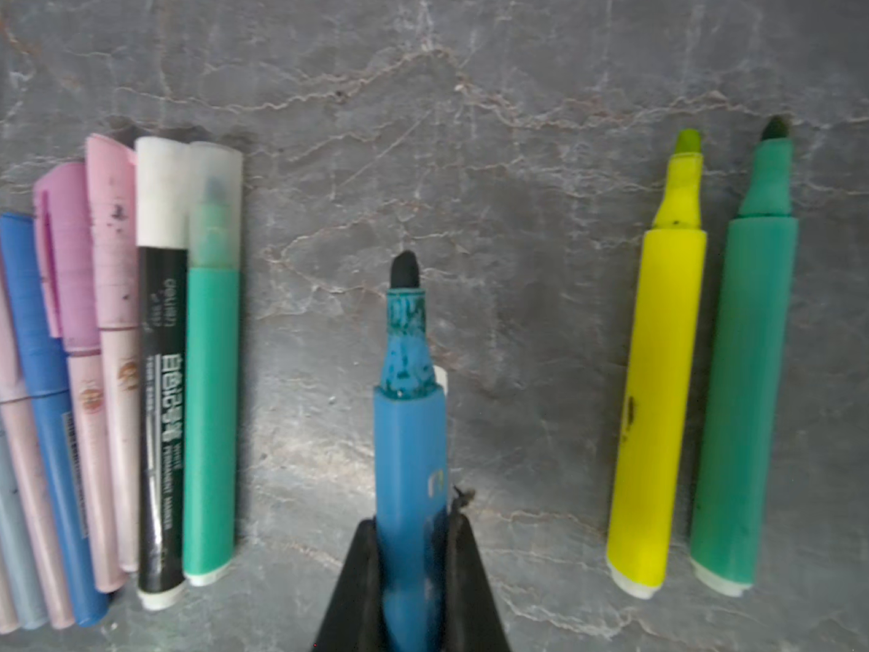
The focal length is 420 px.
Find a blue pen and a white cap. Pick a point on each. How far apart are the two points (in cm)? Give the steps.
Blue pen: at (42, 351), depth ≈ 14.0 cm
White cap: at (169, 160), depth ≈ 12.7 cm
Difference in the image plane ≈ 7.5 cm
Depth difference = 14.0 − 12.7 = 1.3 cm
Straight-line distance = √(difference in the image plane² + depth difference²) = √(7.5² + 1.3²) = 7.6 cm
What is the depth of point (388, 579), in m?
0.075
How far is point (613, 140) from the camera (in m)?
0.123
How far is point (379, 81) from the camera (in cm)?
13.0
